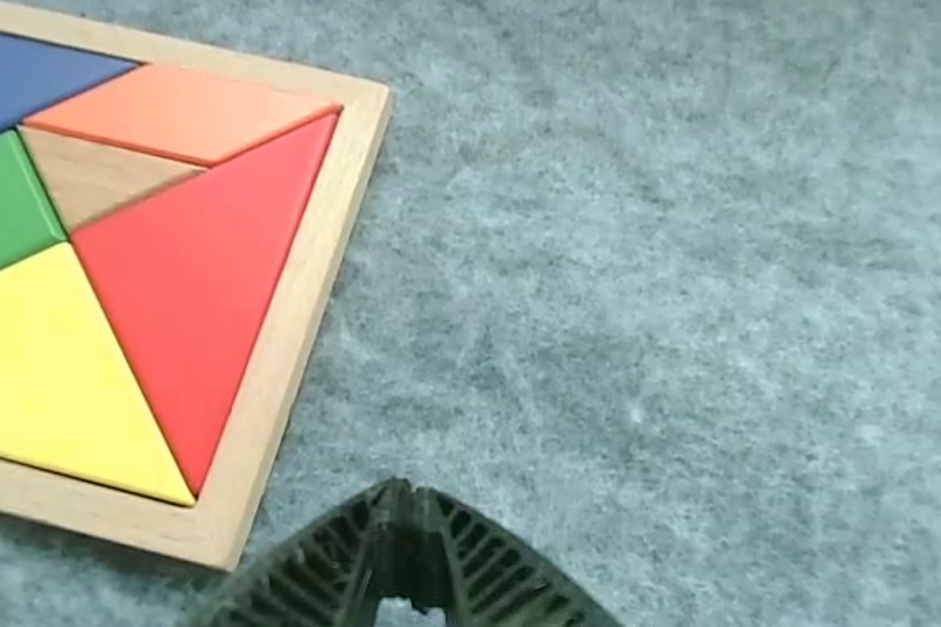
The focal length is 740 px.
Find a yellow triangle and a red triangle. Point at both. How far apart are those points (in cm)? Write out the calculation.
Yellow triangle: at (33, 379), depth ≈ 15.3 cm
Red triangle: at (186, 280), depth ≈ 16.3 cm
Difference across the image ≈ 3.5 cm
Depth difference = 16.3 − 15.3 = 1.0 cm
Straight-line distance = √(difference across the image² + depth difference²) = √(3.5² + 1.0²) = 3.6 cm
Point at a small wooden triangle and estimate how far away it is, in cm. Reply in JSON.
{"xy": [88, 178], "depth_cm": 17.0}
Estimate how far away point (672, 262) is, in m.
0.178
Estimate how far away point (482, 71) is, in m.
0.199
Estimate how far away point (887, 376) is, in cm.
16.9
